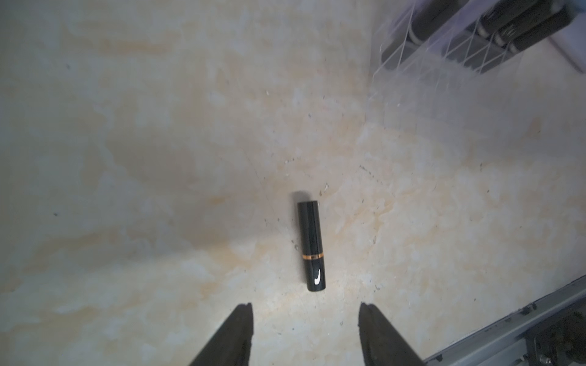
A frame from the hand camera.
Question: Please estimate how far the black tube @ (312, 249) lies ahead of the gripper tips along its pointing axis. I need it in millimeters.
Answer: 81

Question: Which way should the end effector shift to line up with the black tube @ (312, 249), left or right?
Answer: right

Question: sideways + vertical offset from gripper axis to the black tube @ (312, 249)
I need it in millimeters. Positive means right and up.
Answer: 11, -37

